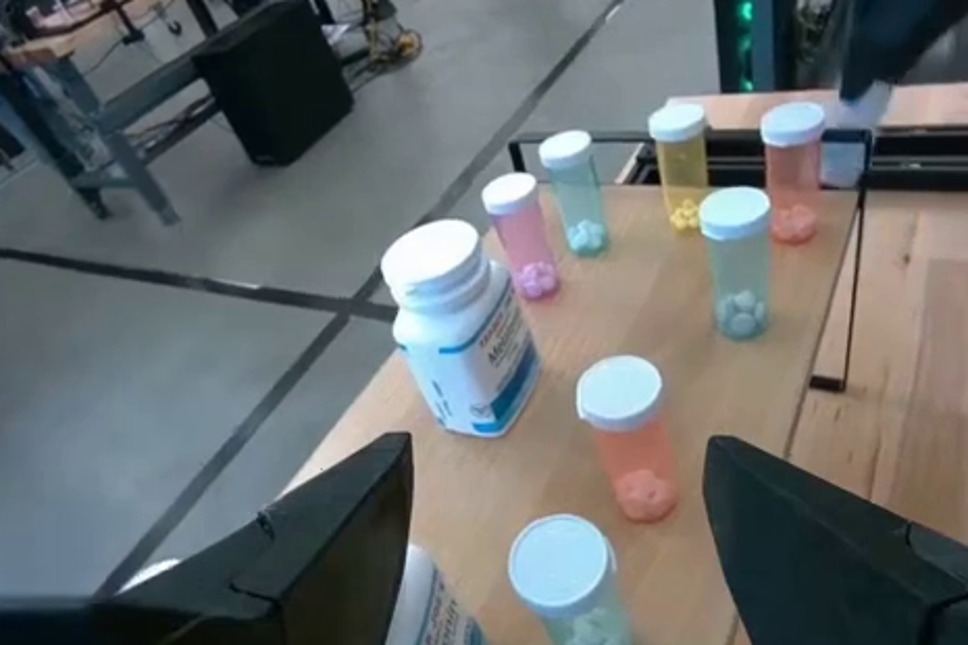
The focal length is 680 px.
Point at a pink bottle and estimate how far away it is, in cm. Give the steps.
Location: (794, 119)
Opposite edges: (792, 105), (792, 242)
Apparent size = 242 − 105 = 137 px
Real size ≈ 6.3 cm
Distance = focal length × real size / apparent size = 680 × 6.3 / 137 = 31.3 cm
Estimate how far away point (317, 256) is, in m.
2.46
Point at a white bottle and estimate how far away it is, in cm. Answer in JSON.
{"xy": [461, 327], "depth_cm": 25.2}
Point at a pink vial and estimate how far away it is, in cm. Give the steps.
Location: (619, 388)
Opposite edges: (595, 445), (665, 434)
Apparent size = √((665 − 595)² + (445 − 434)²) = 71 px
Real size ≈ 2.2 cm
Distance = focal length × real size / apparent size = 680 × 2.2 / 71 = 21.1 cm
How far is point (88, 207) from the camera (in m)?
3.41
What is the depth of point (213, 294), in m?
2.49
